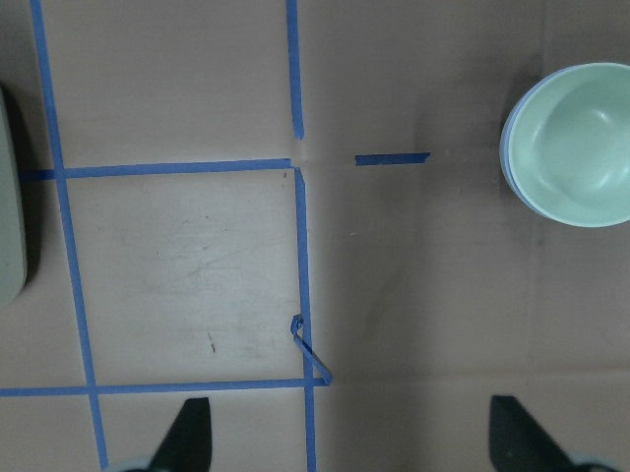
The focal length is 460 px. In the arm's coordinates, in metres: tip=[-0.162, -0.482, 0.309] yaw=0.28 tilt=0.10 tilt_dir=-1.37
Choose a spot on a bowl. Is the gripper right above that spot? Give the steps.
Bowl: at (565, 137)
Going straight down, the gripper lands at: (332, 232)
Error right in the image ≈ 0.225 m
Error up in the image ≈ 0.094 m
Image right, in the arm's axes = (cos(yaw), sin(yaw)) = (cos(0.28), sin(0.28)) = (0.961, 0.276)
Image up, in the arm's axes = (-sin(yaw), cos(yaw)) = (-0.276, 0.961)
Move = error right × image right + error up × image up = 0.225 × (0.961, 0.276) + 0.094 × (-0.276, 0.961) = (0.190, 0.152) m
Goal = tip + move = (-0.162, -0.482) + (0.190, 0.152) = (0.028, -0.330) m
Distance to move = √(0.190² + 0.152²) = 0.243 m
Lined up (within 0.02 m)? 0.243 ≥ 0.02, so no
